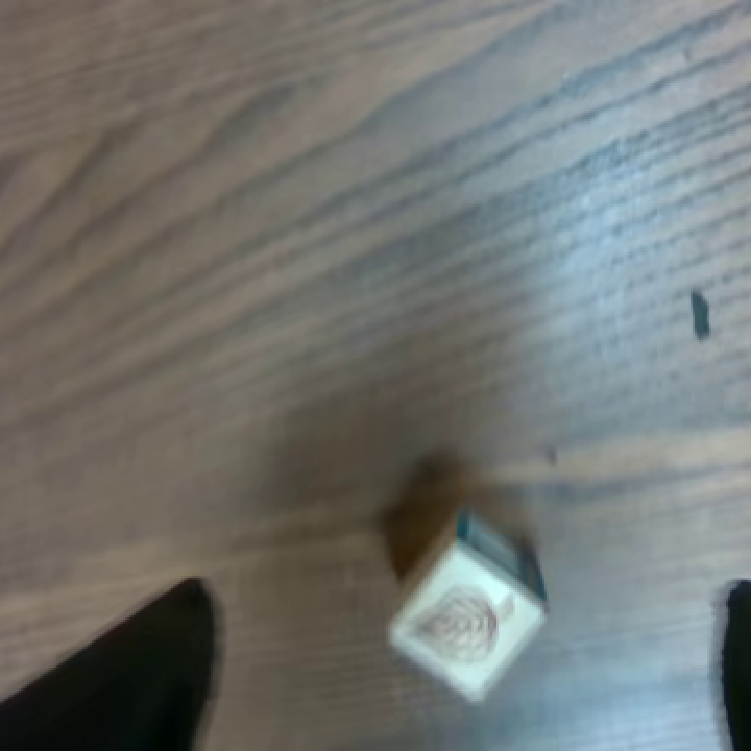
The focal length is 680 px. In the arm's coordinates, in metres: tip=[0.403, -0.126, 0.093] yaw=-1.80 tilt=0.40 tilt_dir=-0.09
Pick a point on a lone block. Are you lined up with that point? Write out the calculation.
Lone block: at (468, 612)
Where the gripper would land: (476, 472)
Error right in the picture ≈ 0.000 m
Error up in the picture ≈ -0.029 m
Picture right, in the arm's axes = (cos(yaw), sin(yaw)) = (cos(-1.80), sin(-1.80)) = (-0.227, -0.974)
Picture up, in the arm's axes = (-sin(yaw), cos(yaw)) = (0.974, -0.227)
Move = error right * picture right + error up * picture up = 0.000 * (-0.227, -0.974) + (-0.029) * (0.974, -0.227) = (-0.028, 0.007) m
Target = tip + move = (0.403, -0.126) + (-0.028, 0.007) = (0.375, -0.119) m
Distance to move = sqrt((-0.028)^2 + 0.007^2) = 0.029 m
Lined up (within 0.02 m)? 0.029 >= 0.02, so no
